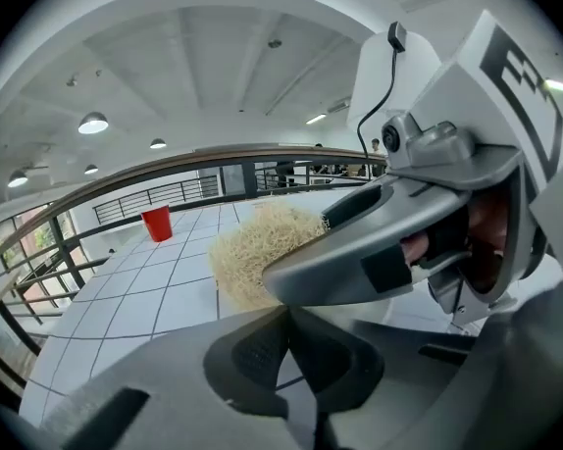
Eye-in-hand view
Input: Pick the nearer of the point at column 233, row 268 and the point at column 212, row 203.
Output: point at column 233, row 268
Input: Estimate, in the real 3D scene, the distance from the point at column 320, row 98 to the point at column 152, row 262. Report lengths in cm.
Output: 617.6
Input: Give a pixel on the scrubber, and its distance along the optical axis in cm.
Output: column 251, row 255, 10.4 cm
